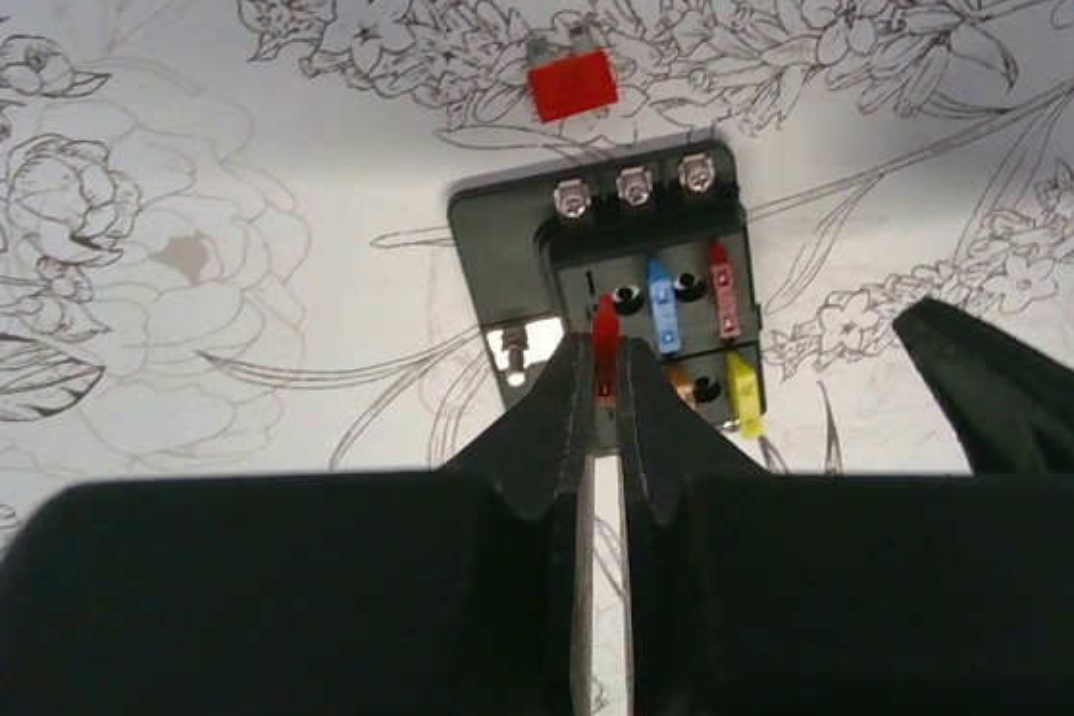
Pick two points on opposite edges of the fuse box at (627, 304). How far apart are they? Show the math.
Real size ~ 6.9 cm
Edge pixels: (483, 329), (751, 284)
Size in pixels = sqrt((751 - 483)**2 + (329 - 284)**2) = 272 px
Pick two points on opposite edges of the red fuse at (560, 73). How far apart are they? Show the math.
Real size ~ 1.8 cm
Edge pixels: (530, 83), (607, 60)
Size in pixels = sqrt((607 - 530)**2 + (83 - 60)**2) = 80 px
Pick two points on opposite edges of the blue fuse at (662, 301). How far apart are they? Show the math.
Real size ~ 2.4 cm
Edge pixels: (656, 258), (670, 353)
Size in pixels = sqrt((670 - 656)**2 + (353 - 258)**2) = 96 px
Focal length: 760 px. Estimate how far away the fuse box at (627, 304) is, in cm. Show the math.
Depth = focal length * real size / size in pixels = 760 * 6.9 / 272 = 19.3 cm
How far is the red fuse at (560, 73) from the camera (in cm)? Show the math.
Depth = focal length * real size / size in pixels = 760 * 1.8 / 80 = 17.1 cm
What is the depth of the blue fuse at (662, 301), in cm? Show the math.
Depth = focal length * real size / size in pixels = 760 * 2.4 / 96 = 19.0 cm
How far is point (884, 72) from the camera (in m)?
0.182
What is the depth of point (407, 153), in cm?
17.7
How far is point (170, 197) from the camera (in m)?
0.176
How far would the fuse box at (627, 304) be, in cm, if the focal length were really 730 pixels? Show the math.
Depth = focal length * real size / size in pixels = 730 * 6.9 / 272 = 18.5 cm
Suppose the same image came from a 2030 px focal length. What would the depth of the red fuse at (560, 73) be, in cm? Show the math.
Depth = focal length * real size / size in pixels = 2030 * 1.8 / 80 = 45.7 cm
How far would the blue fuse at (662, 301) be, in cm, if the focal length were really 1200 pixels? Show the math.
Depth = focal length * real size / size in pixels = 1200 * 2.4 / 96 = 30.0 cm
